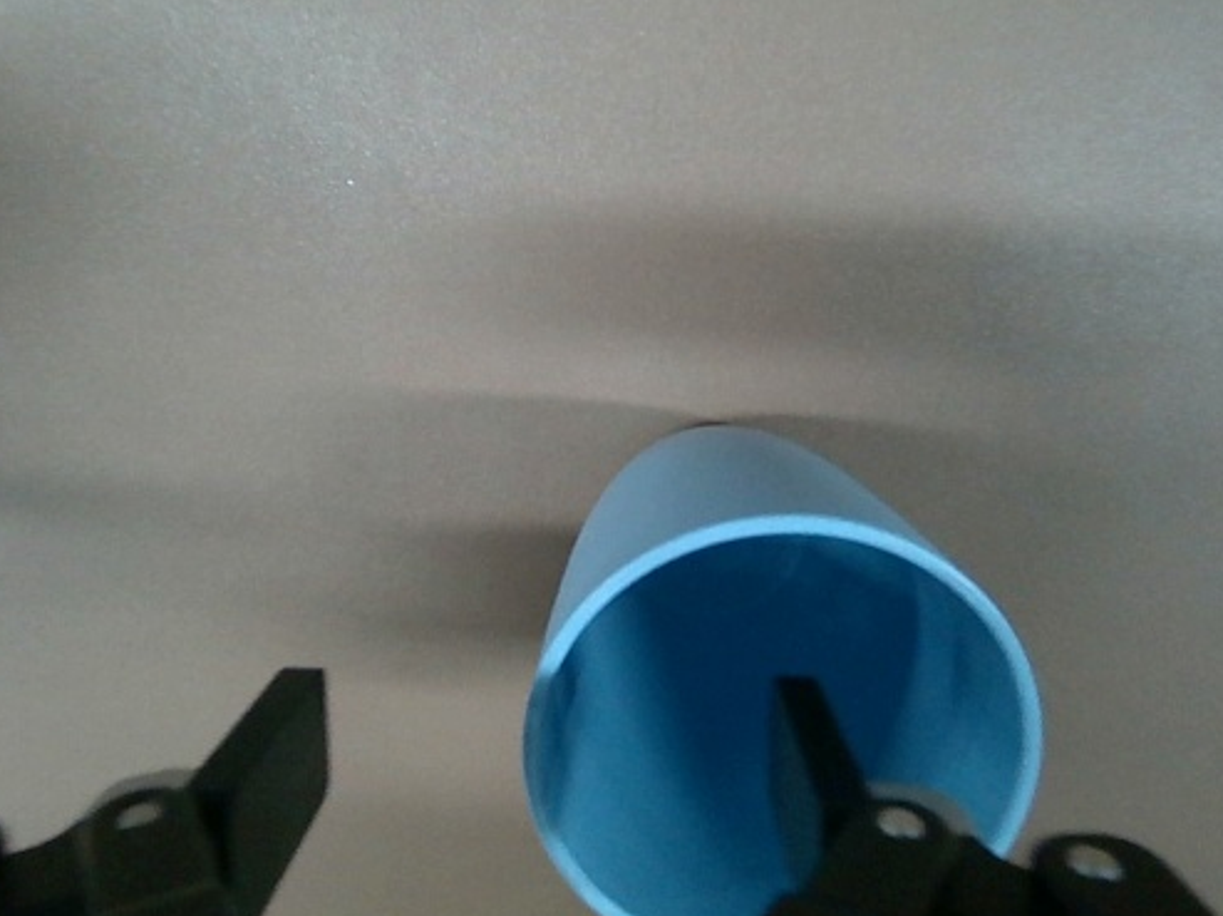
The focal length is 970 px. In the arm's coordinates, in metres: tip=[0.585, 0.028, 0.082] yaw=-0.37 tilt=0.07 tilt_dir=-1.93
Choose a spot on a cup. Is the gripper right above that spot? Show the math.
Cup: at (663, 597)
Spot straight below the gripper: (547, 746)
Error right in the picture ≈ 0.025 m
Error up in the picture ≈ -0.009 m (measured parallel to the ground, though from here the point appears above the landing spot)
Picture right, in the arm's axes = (cos(yaw), sin(yaw)) = (cos(-0.37), sin(-0.37)) = (0.932, -0.362)
Picture up, in the arm's axes = (-sin(yaw), cos(yaw)) = (0.362, 0.932)
Move = error right × picture right + error up × picture up = 0.025 × (0.932, -0.362) + (-0.009) × (0.362, 0.932) = (0.020, -0.017) m
New position = tip + move = (0.585, 0.028) + (0.020, -0.017) = (0.605, 0.011) m
Length of the move = √(0.020² + (-0.017)²) = 0.026 m
Lined up (within 0.02 m)? 0.026 ≥ 0.02, so no
